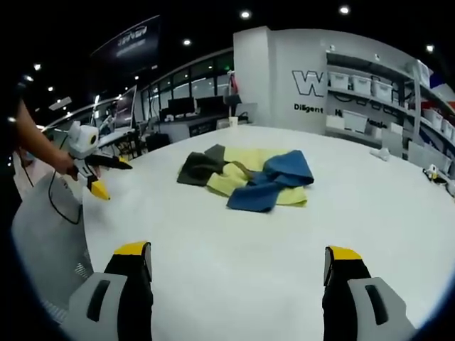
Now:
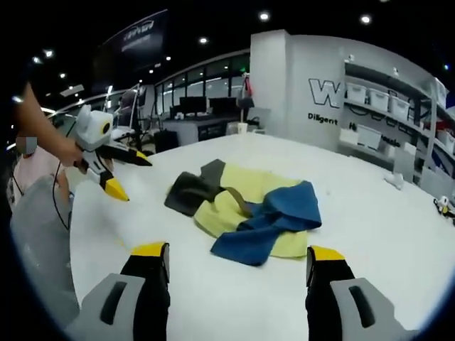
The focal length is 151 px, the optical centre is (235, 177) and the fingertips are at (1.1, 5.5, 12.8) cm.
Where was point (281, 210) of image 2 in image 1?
[279, 170]
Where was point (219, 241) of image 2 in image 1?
[232, 196]
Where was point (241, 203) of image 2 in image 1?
[245, 171]
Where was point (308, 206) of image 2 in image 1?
[300, 166]
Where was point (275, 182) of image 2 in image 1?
[270, 154]
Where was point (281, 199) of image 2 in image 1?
[278, 163]
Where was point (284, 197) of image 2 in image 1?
[279, 161]
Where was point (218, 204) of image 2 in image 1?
[227, 171]
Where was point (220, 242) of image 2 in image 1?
[234, 197]
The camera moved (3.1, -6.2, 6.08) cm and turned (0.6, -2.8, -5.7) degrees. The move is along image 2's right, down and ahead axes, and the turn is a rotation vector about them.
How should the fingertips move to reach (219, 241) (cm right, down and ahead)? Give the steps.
In image 1: (232, 196)
Lens distortion: too large to triangulate
Depth by eye ~ 22.2 cm
Right of the camera ~ -2.6 cm
Down from the camera ~ 10.0 cm
Offset = (right, down, depth) - fingertips = (-2.6, 10.0, 22.2) - (1.1, 5.5, 12.8) = (-3.7, 4.5, 9.4) cm
Between the fingers? no
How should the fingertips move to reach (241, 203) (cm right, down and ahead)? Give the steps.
In image 1: (245, 171)
Lens distortion: small
Corrected for the turn = (245, 171) rotated by (-0.6, 2.8, 5.7) degrees = (253, 174)
Disparity in y = 174 - 203 = -29 px
Pixels from centre = 174 - 177 = -3 px
Depth = (focal length * move down - pixels from centre * move ahead) / disparity = (151 * (-6.2) - (-3) * 6.08) / (-29) = (-936.2 - (-18.24)) / (-29) = -917.96 / (-29) = 31.7 cm
Right of the camera = (x - centre x) * depth / focal length = (241 - 235) * 31.7 / 151 = 1.3 cm
Down from the camera = (y - centre y) * depth / focal length = (203 - 177) * 31.7 / 151 = 5.5 cm
Offset = (right, down, depth) - fingertips = (1.3, 5.5, 31.7) - (1.1, 5.5, 12.8) = (0.2, 0.0, 18.9) cm
Between the fingers? no
